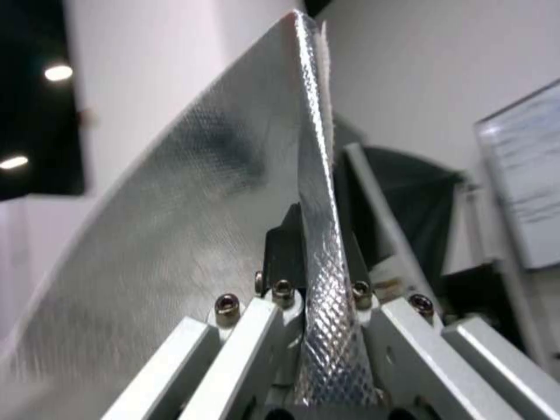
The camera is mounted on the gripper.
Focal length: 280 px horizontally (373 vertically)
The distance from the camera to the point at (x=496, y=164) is 2.08m.
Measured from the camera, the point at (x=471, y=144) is 2.25m away.
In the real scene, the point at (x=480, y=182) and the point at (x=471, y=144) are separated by 0.24m, point to point.
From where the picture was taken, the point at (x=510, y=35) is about 2.10m away.
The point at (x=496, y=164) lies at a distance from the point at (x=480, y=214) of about 0.31m.
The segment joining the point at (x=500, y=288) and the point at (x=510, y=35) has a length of 1.42m.
